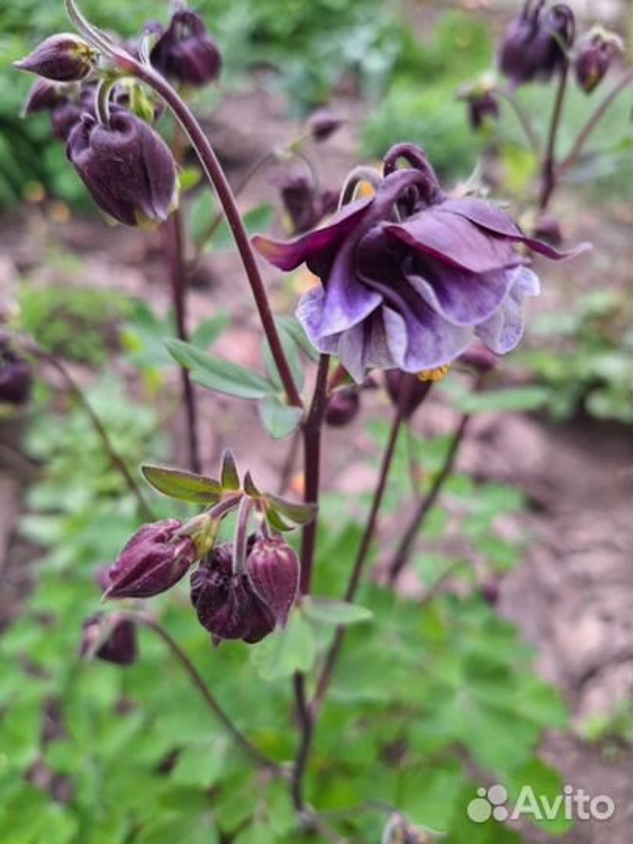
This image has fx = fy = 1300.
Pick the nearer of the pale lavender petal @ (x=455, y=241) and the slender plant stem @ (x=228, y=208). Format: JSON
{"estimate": "pale lavender petal"}
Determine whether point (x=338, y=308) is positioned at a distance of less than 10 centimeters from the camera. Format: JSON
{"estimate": false}
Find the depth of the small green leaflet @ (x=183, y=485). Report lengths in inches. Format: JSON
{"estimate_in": 9.7}
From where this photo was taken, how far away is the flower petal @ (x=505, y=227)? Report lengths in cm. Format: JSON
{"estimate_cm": 21.8}
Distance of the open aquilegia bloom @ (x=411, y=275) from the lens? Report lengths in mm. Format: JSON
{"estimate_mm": 215}
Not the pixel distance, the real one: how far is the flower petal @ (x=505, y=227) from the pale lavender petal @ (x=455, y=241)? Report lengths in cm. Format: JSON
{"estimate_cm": 1.1}
